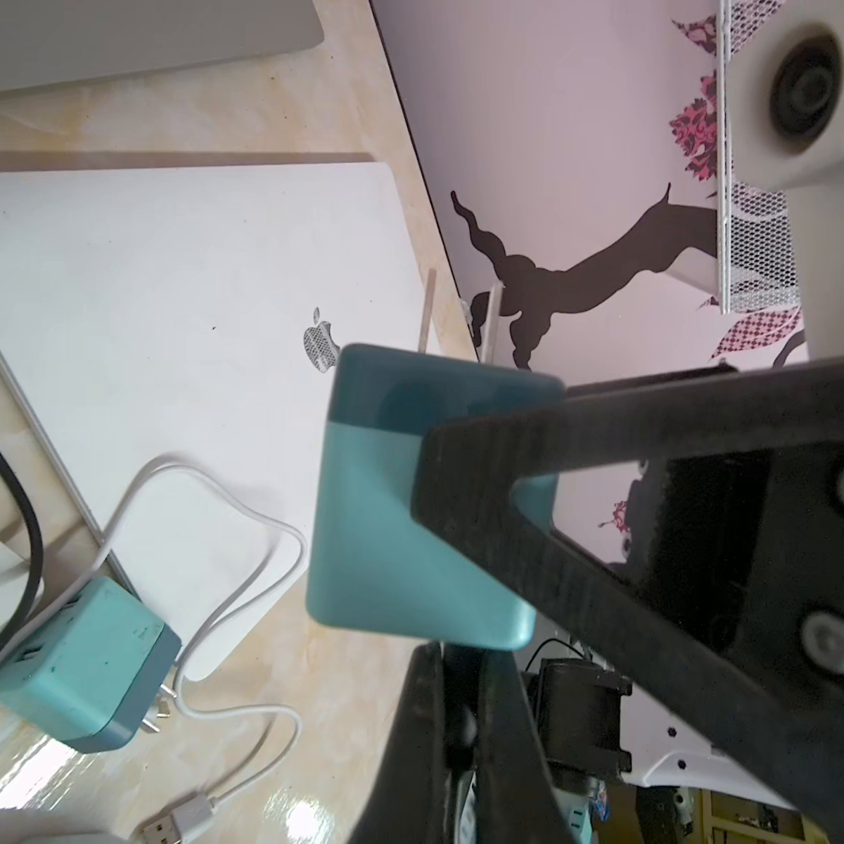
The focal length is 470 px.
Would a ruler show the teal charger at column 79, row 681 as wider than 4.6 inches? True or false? False
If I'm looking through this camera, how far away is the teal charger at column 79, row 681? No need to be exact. 6 inches
